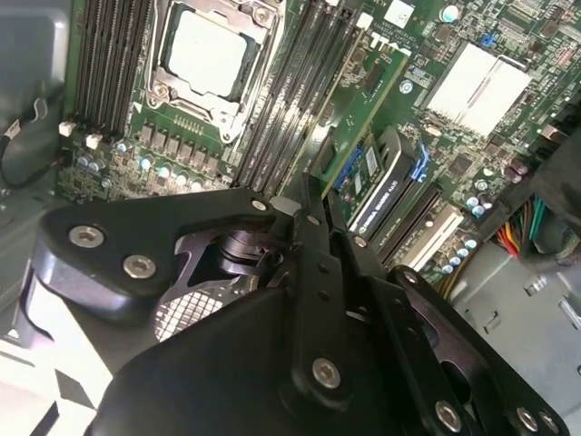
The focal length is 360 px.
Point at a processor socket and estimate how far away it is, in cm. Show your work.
Location: (214, 52)
Edges: (163, 34), (264, 76)
Size in pixels = √((264 − 163)² + (76 − 34)²) = 109 px
Actual size ≈ 6.8 cm
Depth = focal length × actual size / size in pixels = 360 × 6.8 / 109 = 22.5 cm
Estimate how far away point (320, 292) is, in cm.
8.7
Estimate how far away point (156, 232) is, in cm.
8.4
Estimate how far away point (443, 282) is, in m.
0.291
